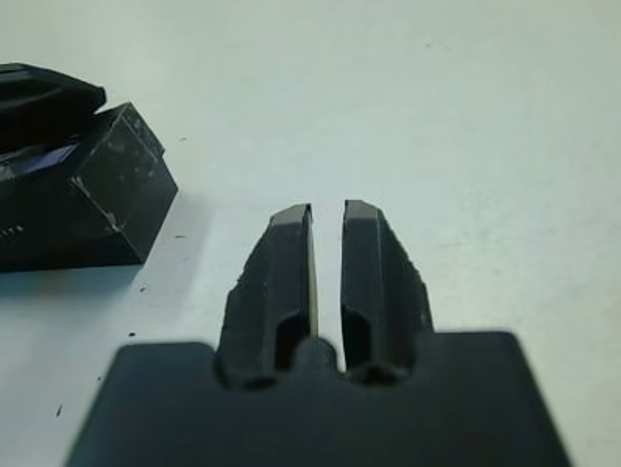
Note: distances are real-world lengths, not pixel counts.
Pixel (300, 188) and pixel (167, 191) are 0.06 m apart.
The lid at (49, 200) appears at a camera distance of 0.18 m.
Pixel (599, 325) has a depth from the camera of 0.14 m.
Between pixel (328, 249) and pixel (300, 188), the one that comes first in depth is pixel (328, 249).
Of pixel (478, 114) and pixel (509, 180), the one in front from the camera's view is pixel (509, 180).
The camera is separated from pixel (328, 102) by 0.26 m.
